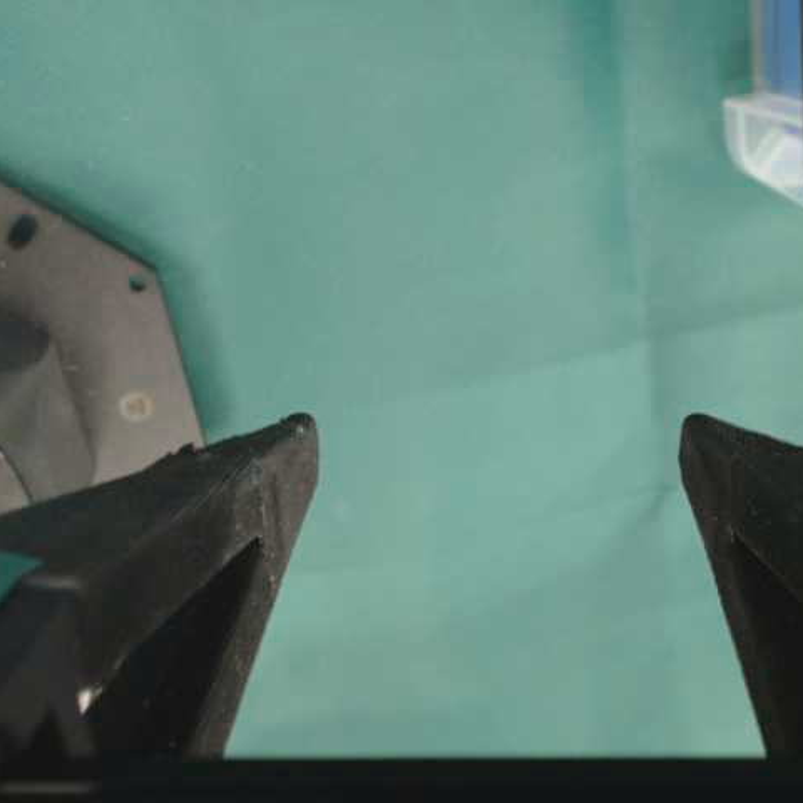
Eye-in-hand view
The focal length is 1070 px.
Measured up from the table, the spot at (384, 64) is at 0 cm.
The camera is 39 cm above the table.
